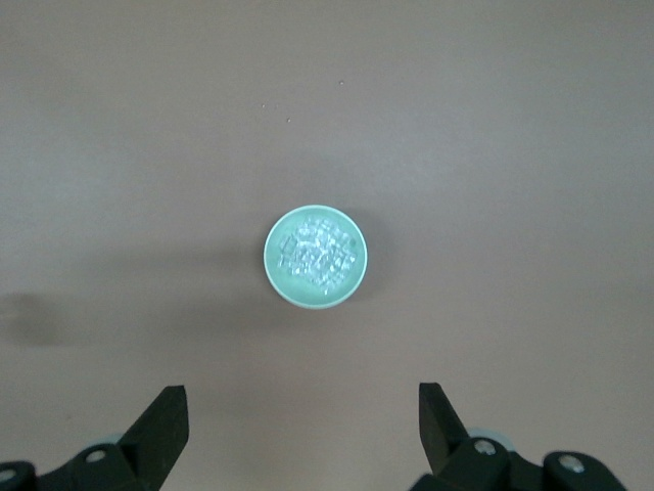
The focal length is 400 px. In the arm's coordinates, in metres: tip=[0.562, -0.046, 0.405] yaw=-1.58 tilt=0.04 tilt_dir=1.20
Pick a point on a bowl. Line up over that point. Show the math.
Bowl: at (316, 257)
Where the gripper would land: (328, 262)
Error right in the image ≈ -0.017 m
Error up in the image ≈ 0.007 m
Image right, in the arm's axes = (cos(yaw), sin(yaw)) = (cos(-1.58), sin(-1.58)) = (-0.009, -1.000)
Image up, in the arm's axes = (-sin(yaw), cos(yaw)) = (1.000, -0.009)
Move = error right · image right + error up · image up = -0.017 · (-0.009, -1.000) + 0.007 · (1.000, -0.009) = (0.007, 0.017) m
Goal = tip + move = (0.562, -0.046) + (0.007, 0.017) = (0.569, -0.029) m
Length of the move = √(0.007² + 0.017²) = 0.018 m
Lined up before the move (within 0.02 m)? 0.018 < 0.02, so yes
